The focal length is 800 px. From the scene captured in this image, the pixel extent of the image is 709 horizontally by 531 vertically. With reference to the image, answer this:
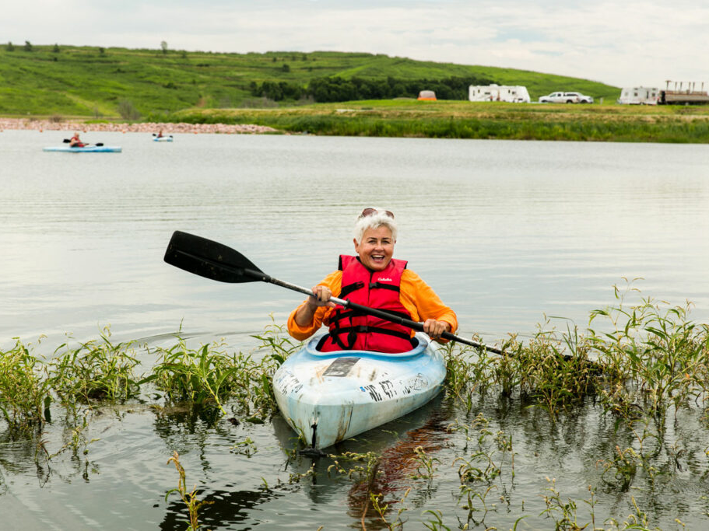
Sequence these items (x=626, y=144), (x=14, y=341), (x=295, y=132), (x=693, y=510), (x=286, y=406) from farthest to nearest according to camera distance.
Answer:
(x=295, y=132), (x=626, y=144), (x=14, y=341), (x=286, y=406), (x=693, y=510)

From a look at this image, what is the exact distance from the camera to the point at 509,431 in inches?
275

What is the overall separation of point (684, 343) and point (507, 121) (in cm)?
6169

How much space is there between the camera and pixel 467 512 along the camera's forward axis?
5.45 m

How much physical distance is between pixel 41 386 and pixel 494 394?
4257 mm

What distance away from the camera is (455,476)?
19.6 feet

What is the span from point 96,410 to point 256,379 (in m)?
1.52

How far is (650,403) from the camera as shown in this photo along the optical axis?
7625 mm

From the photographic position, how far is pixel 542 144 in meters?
59.3

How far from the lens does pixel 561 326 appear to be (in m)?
10.6

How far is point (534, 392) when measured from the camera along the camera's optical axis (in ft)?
26.0

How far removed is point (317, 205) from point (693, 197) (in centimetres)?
1269

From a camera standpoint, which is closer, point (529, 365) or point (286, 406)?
point (286, 406)

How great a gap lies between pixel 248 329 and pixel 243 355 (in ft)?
4.29

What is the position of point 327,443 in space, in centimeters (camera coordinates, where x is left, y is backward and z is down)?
(22, -639, 142)

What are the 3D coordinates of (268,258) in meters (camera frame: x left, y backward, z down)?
(1.54, -14.47, -0.13)

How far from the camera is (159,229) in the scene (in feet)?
58.2

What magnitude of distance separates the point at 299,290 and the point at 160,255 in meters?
8.18

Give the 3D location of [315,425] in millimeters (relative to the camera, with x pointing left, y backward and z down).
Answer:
(304, -6277, 1254)

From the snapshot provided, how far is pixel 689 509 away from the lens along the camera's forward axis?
5441mm

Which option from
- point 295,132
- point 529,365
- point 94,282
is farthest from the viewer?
point 295,132

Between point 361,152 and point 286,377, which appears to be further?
point 361,152

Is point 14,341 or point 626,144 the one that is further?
point 626,144
